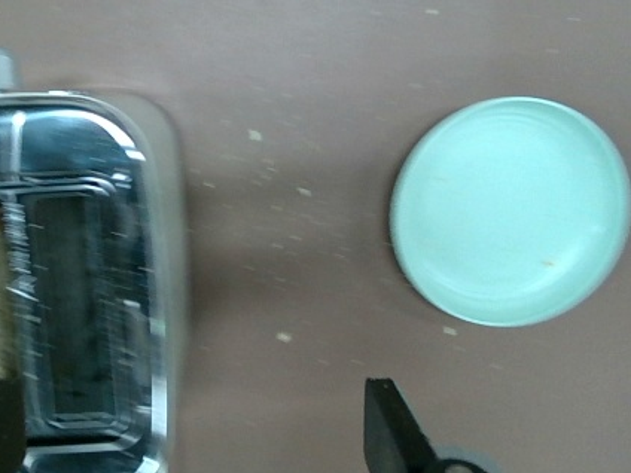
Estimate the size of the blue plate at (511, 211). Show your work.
Physical span ≈ 20.6 cm
Edge pixels: (392, 211), (630, 211)
Span in pixels = 630 - 392 = 238 px
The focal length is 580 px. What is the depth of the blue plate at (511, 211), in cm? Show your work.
Distance = focal length · physical span / span in pixels = 580 · 20.6 / 238 = 50.2 cm
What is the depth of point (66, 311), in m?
0.328
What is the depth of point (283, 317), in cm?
51.8
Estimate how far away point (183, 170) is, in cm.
49.7
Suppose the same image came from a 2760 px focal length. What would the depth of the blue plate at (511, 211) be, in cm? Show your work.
Distance = focal length · physical span / span in pixels = 2760 · 20.6 / 238 = 238.9 cm
